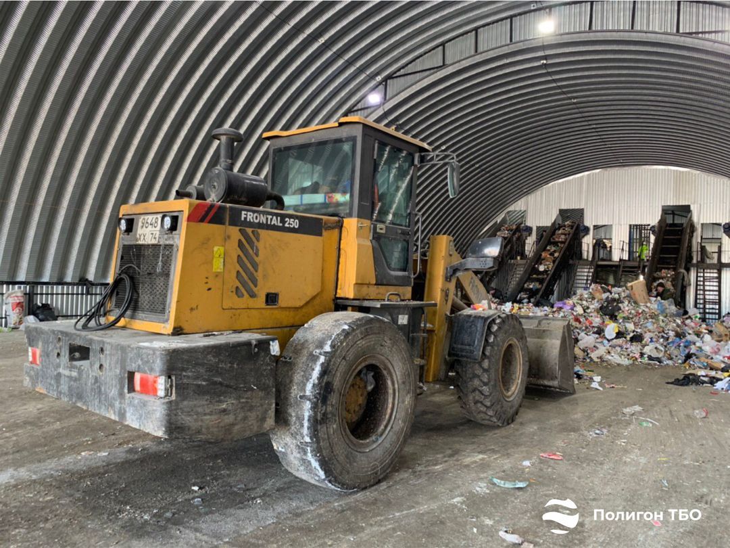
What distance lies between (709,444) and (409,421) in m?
2.87

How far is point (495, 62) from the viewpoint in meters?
12.1

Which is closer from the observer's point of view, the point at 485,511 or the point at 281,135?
the point at 485,511

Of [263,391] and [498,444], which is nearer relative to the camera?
[263,391]

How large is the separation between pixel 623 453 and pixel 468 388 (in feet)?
4.38

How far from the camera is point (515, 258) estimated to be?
21234 mm

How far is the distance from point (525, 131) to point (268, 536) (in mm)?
15360

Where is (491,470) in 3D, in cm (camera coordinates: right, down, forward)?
(91, 142, 391)

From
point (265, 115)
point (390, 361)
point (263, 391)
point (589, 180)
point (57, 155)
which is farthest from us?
point (589, 180)

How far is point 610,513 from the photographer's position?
10.7ft

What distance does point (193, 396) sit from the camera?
2.75m

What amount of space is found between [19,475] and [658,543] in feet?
13.2

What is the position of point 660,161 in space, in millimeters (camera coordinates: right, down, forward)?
(10866, -4135, 19797)

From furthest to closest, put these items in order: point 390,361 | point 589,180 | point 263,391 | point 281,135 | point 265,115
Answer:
point 589,180 > point 265,115 > point 281,135 > point 390,361 > point 263,391

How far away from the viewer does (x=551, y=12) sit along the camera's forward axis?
10961 millimetres

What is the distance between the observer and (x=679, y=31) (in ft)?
33.7

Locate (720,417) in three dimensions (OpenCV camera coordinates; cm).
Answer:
(376, 151, 570)

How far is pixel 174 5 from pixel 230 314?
6504mm

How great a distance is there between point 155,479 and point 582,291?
13.5 meters

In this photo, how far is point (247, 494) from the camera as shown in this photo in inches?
135

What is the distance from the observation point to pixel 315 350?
321 cm

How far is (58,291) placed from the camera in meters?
10.1

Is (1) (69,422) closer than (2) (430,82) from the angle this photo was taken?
Yes
